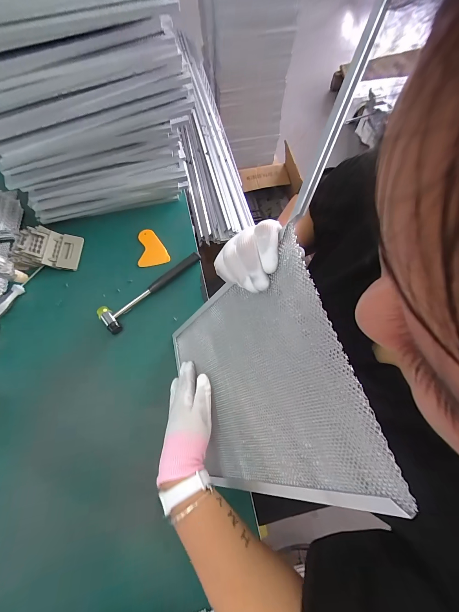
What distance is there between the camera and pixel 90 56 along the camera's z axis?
0.351 metres

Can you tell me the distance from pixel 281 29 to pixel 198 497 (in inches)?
62.00

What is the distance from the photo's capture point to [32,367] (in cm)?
50.1

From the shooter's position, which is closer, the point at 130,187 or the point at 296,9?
the point at 130,187

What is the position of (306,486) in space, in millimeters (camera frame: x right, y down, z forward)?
(74, 175, 246)

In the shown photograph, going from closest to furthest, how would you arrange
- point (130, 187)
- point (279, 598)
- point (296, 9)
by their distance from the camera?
point (279, 598) → point (130, 187) → point (296, 9)

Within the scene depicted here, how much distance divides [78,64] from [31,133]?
12.9cm

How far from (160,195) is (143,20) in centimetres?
30.2

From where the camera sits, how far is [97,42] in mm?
343

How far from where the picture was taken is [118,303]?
54.0 centimetres

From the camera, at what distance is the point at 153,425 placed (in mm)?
491

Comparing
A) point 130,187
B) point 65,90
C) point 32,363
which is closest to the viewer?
point 65,90

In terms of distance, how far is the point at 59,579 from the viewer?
0.390m

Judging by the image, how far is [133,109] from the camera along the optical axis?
1.422 ft

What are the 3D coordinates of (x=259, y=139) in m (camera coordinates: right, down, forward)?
(0.168, -0.952, 1.476)

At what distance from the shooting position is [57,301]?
534 mm

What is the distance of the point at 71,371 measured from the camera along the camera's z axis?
497 millimetres

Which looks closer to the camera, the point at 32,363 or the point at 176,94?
the point at 176,94

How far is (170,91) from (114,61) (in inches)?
3.74

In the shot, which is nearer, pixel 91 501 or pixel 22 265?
pixel 91 501

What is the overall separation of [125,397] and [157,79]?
0.553 metres

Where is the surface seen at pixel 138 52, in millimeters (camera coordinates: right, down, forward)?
(-130, -360, 367)

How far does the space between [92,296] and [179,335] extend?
0.217m
